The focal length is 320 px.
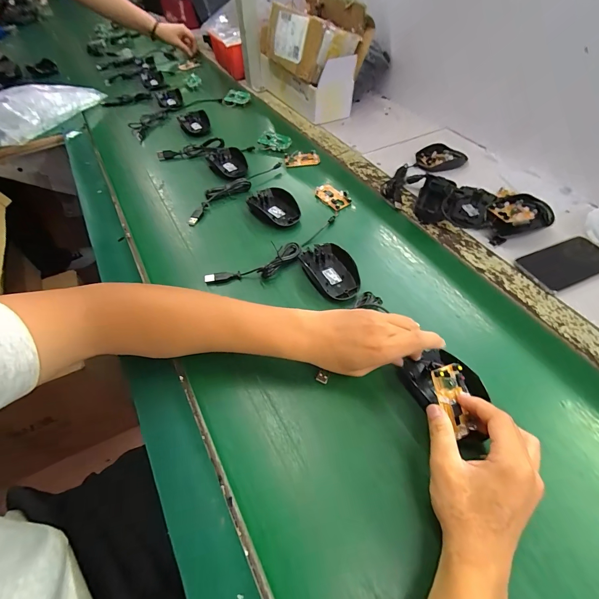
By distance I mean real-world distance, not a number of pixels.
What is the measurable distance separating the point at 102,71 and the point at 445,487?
1338 mm

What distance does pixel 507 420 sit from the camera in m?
0.26

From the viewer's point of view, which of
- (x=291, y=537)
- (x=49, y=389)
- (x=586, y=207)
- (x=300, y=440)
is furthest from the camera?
(x=49, y=389)

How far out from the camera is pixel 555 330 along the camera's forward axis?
1.260 feet

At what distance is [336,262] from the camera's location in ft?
1.49

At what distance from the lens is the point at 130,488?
1.458 ft

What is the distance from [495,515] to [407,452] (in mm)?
85

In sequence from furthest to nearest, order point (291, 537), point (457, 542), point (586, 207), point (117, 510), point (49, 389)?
point (49, 389) → point (586, 207) → point (117, 510) → point (291, 537) → point (457, 542)

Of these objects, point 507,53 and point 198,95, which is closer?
point 507,53

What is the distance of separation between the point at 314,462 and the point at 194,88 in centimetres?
95.6

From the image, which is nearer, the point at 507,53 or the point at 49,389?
the point at 507,53

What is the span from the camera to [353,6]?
629mm

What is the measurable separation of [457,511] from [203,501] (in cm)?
20.9

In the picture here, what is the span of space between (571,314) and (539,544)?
26.9 centimetres

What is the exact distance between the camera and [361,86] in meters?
0.78

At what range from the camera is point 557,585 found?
24.7cm

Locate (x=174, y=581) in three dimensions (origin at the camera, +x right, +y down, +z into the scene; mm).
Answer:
(-154, 348, 390)

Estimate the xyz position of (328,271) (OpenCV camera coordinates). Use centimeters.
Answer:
(4.0, -3.9, 44.3)

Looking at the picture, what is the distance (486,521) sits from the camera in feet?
0.75

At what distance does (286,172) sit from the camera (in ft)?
1.99

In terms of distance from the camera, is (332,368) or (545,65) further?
(545,65)

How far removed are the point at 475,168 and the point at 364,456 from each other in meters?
0.57

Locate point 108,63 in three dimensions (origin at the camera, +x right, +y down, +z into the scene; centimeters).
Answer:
(-62.4, -77.2, 103.3)
